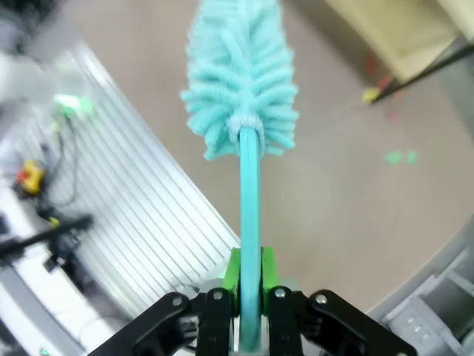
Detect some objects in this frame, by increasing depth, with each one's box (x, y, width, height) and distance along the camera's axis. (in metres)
wooden shelf: [327, 0, 133, 82]; 0.325 m
yellow emergency stop box: [19, 160, 26, 35]; 0.670 m
ribbed aluminum platform: [9, 44, 230, 273]; 0.706 m

